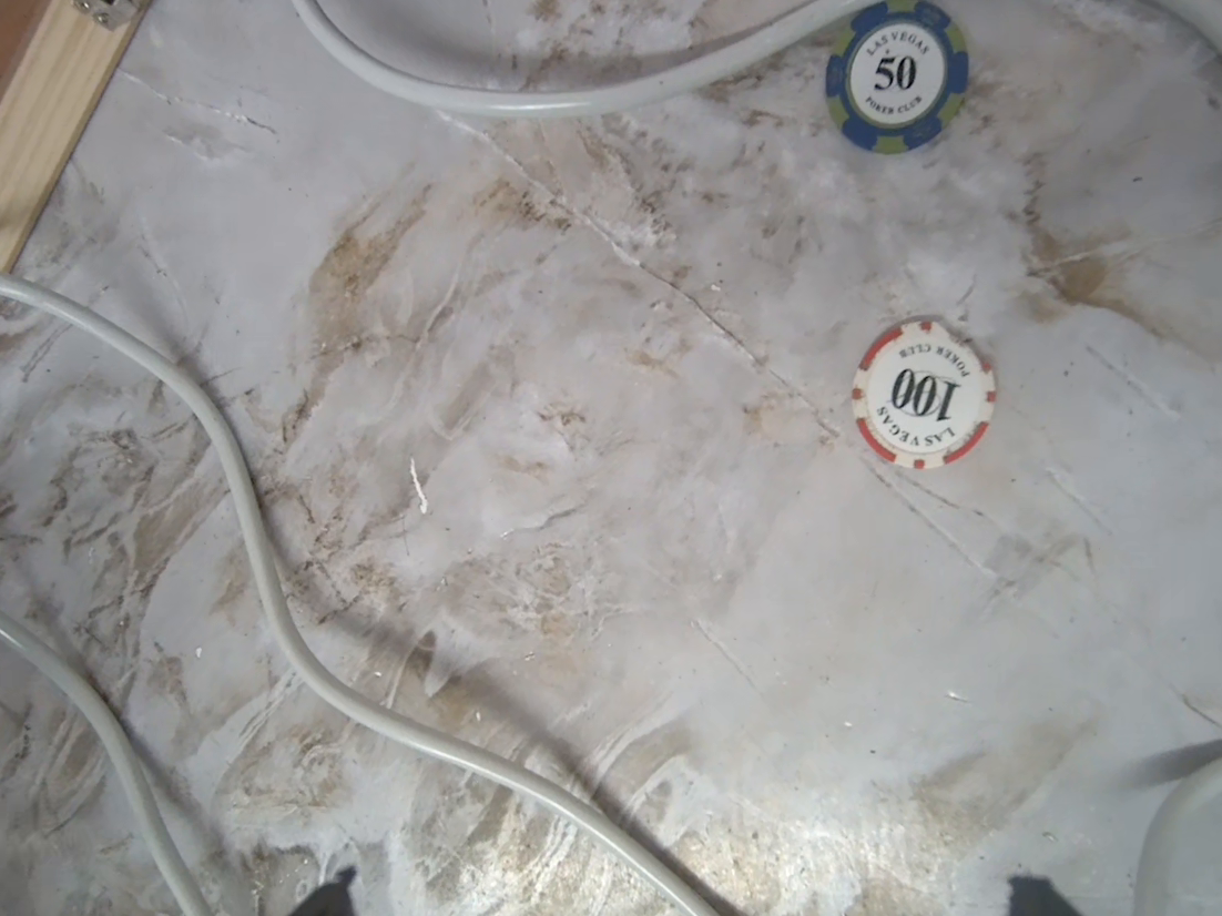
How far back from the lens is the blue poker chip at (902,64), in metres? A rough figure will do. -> The camera sees the blue poker chip at (902,64) at a depth of 0.21 metres.
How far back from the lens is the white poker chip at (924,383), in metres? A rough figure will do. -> The camera sees the white poker chip at (924,383) at a depth of 0.22 metres.
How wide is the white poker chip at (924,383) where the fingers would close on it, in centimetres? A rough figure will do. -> In reality, the white poker chip at (924,383) is 4 centimetres wide.
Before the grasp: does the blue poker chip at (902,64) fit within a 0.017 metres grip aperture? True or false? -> false
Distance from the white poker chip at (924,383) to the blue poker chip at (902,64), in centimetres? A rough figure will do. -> The distance from the blue poker chip at (902,64) to the white poker chip at (924,383) is 9 centimetres.
